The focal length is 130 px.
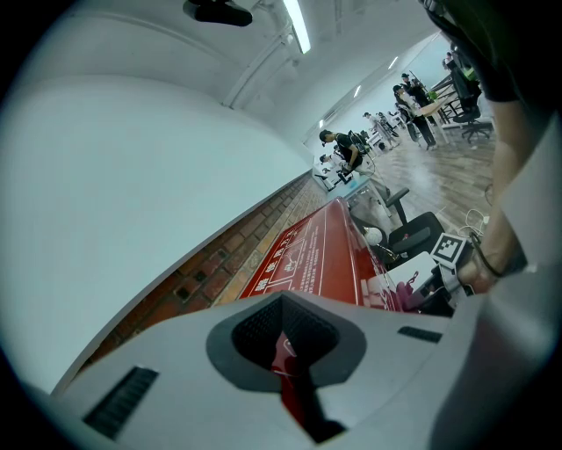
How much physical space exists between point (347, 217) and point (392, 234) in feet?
4.15

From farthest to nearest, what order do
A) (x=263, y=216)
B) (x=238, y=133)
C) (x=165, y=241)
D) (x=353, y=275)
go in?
1. (x=238, y=133)
2. (x=263, y=216)
3. (x=165, y=241)
4. (x=353, y=275)

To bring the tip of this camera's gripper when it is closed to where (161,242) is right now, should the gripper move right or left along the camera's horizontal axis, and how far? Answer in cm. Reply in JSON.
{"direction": "left", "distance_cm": 26.6}

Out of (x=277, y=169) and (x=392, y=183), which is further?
(x=392, y=183)

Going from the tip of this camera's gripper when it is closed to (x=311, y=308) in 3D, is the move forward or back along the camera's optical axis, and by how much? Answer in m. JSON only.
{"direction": "back", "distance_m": 0.034}

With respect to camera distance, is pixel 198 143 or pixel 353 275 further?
pixel 198 143

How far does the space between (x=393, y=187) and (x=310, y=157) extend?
2.02 metres

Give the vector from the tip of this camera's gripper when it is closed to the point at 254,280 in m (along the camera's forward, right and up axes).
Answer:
(0.114, -0.052, -0.044)

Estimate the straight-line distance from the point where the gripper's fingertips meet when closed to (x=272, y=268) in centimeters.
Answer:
10.9

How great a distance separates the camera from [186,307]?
0.30 m

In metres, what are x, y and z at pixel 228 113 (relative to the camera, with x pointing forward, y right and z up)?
(1.127, -0.544, 1.215)

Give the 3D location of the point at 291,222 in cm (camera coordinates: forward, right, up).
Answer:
(99.0, 9.6, 2.5)

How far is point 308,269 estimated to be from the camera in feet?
0.49

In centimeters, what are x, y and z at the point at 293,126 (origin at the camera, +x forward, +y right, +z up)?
(264.2, 33.8, 232.4)

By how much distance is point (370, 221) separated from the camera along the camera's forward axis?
6.829 ft

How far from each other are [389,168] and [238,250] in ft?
13.59

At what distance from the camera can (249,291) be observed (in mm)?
202

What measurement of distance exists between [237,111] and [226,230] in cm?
188.8

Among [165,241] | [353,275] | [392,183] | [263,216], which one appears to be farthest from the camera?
[392,183]

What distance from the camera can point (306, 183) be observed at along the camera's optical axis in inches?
84.02

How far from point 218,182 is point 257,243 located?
1.078ft

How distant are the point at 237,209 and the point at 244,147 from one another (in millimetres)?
638

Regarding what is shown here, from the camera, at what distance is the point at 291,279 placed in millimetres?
157

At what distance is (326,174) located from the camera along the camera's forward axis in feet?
10.48

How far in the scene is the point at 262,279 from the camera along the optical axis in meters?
0.21

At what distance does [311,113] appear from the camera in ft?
8.10

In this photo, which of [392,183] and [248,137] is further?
[392,183]
